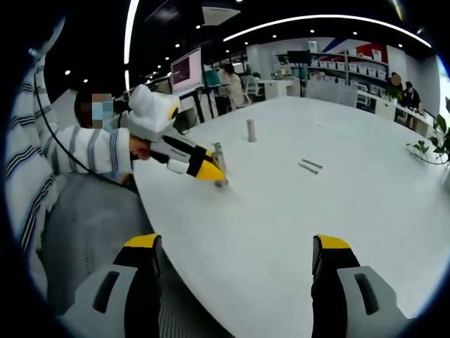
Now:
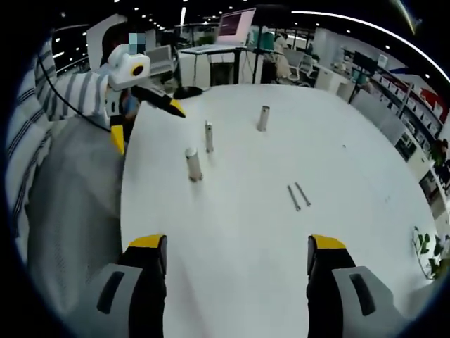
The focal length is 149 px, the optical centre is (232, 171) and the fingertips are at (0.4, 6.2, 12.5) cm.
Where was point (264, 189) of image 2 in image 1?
[284, 172]
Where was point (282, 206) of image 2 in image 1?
[303, 176]
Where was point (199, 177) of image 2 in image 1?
[225, 183]
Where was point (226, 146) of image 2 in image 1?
[234, 159]
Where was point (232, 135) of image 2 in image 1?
[233, 152]
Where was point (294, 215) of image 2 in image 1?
[315, 178]
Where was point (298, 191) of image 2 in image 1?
[308, 163]
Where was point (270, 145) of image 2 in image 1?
[266, 146]
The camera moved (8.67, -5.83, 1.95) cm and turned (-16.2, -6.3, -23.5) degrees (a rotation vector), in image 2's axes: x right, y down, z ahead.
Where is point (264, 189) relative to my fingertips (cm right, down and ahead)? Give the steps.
Same point in image 1: (284, 172)
Lens distortion: small
With the camera's turn undone = (284, 172) rotated by (16.2, 6.3, 23.5) degrees = (308, 155)
Shift in x = 308 - 264 = 44 px
Pixels from centre = 308 - 232 = 76 px
Depth = (focal length * move right - pixels from centre * move ahead) / shift = (149 * 8.67 - 76 * 1.95) / 44 = (1291.83 - 148.2) / 44 = 1143.63 / 44 = 26.0 cm
Right of the camera ~ 5.7 cm
Down from the camera ~ 3.2 cm
From the fingertips = (right, down, depth) - fingertips = (5.7, 3.2, 26.0) - (0.4, 6.2, 12.5) = (5.3, -3.0, 13.5) cm
If I closed now, would that point be between the fingertips? no
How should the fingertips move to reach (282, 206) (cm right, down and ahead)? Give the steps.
Same point in image 1: (303, 176)
Lens distortion: too large to triangulate
Depth by eye ~ 23.5 cm
Right of the camera ~ 8.3 cm
Down from the camera ~ 5.8 cm
From the fingertips = (right, down, depth) - fingertips = (8.3, 5.8, 23.5) - (0.4, 6.2, 12.5) = (7.9, -0.4, 11.0) cm
If I closed now, would that point be between the fingertips? no
